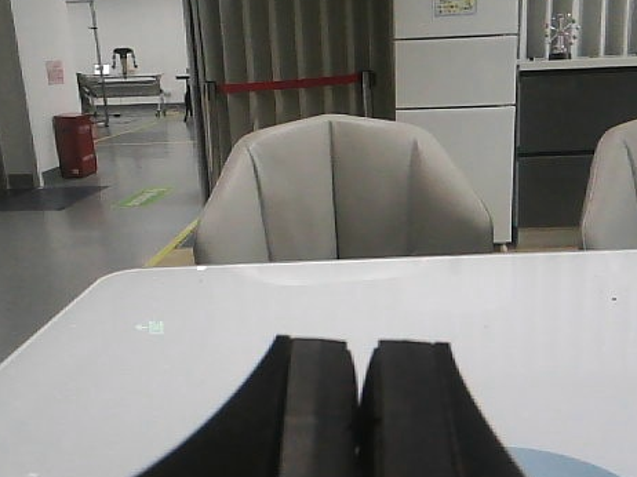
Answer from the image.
- How far is the spot at pixel (337, 323) from me, looking through this camera? Roughly is fine. Tell me briefly.
- That's 71 centimetres.
- how far between the spot at pixel (139, 284) and the spot at pixel (404, 356)
Roughly is fine. Tell me briefly.
- 81 centimetres or so.
- Tell me which of the spot at pixel (378, 422) and the spot at pixel (425, 185) is more distant from the lens. Tell me briefly.
- Probably the spot at pixel (425, 185).
- What is the depth separation between the spot at pixel (173, 396) and the spot at pixel (241, 208), the farther of the two? Roughly is fine. Tell me briefly.
- Close to 54 centimetres.
- Depth reading at the spot at pixel (404, 356)? Roughly is fine. Tell me briefly.
- About 11 centimetres from the camera.
- distance the spot at pixel (337, 323) and the spot at pixel (425, 185)
Roughly is fine. Tell me briefly.
- Roughly 49 centimetres in a straight line.
- Give the depth of the spot at pixel (139, 284) relative to the camera. Roughly is fine. Tell me briefly.
- The camera is 88 centimetres from the spot at pixel (139, 284).
